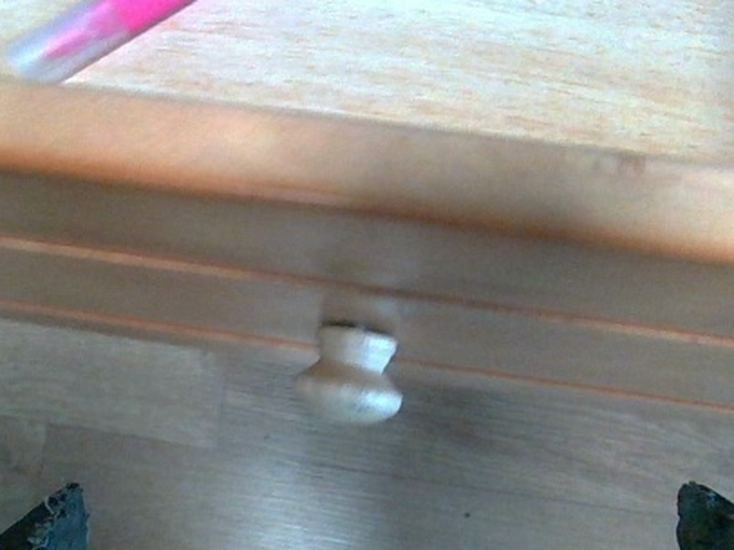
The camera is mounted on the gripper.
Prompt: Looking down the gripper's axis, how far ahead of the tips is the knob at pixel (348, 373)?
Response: 6.0 cm

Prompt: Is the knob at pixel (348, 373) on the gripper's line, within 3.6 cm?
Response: yes

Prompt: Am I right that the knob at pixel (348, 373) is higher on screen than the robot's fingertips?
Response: yes

